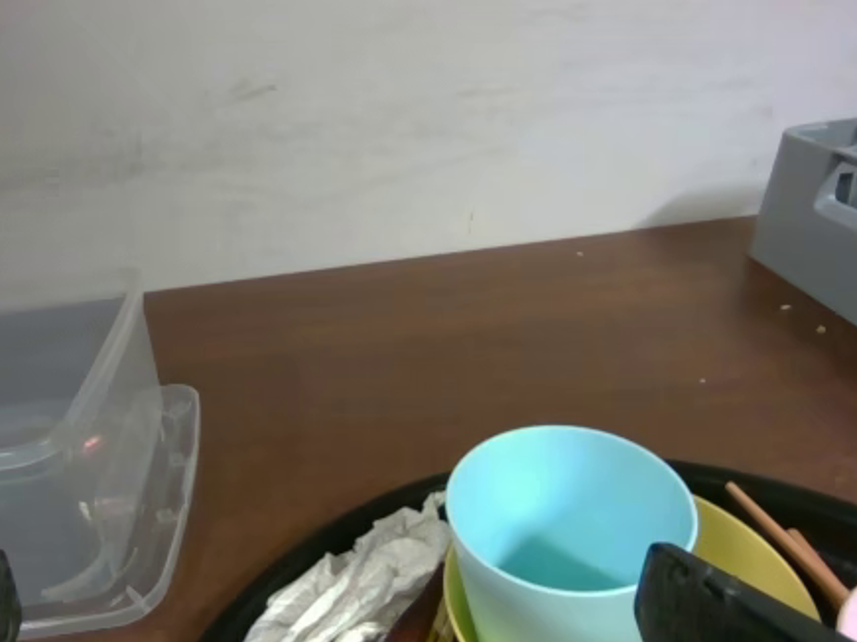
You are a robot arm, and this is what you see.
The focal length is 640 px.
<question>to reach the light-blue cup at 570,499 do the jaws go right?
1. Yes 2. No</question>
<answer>1</answer>
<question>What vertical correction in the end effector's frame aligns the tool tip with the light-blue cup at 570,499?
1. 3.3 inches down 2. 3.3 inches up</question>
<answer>1</answer>
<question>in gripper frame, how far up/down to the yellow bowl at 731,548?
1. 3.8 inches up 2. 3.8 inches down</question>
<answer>2</answer>
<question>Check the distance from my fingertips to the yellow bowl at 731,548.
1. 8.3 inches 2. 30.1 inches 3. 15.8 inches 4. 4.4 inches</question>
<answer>1</answer>
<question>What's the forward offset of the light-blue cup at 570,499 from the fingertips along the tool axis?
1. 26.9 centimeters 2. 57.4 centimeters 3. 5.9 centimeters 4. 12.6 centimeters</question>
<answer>4</answer>
